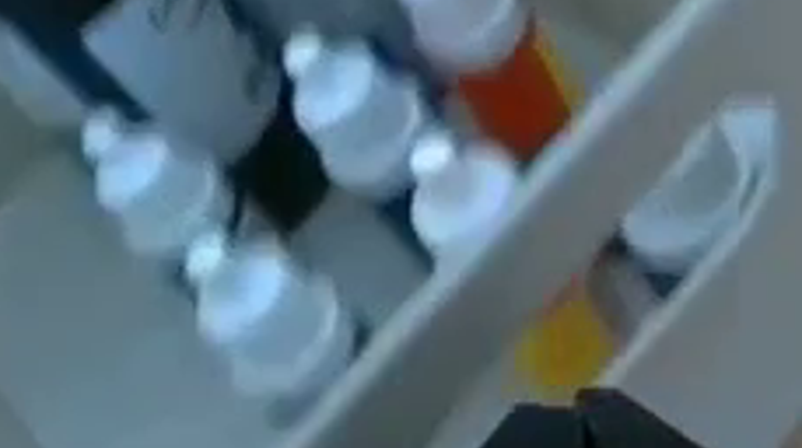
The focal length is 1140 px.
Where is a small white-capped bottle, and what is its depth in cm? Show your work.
Position in the image: (274, 320)
Opposite edges: (221, 356), (307, 269)
Apparent size = √((307 − 221)² + (356 − 269)²) = 122 px
True size ≈ 1.8 cm
Distance = focal length × true size ÷ apparent size = 1140 × 1.8 ÷ 122 = 16.8 cm
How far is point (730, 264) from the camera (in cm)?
11.7
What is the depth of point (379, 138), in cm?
16.4
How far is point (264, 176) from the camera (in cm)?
20.1
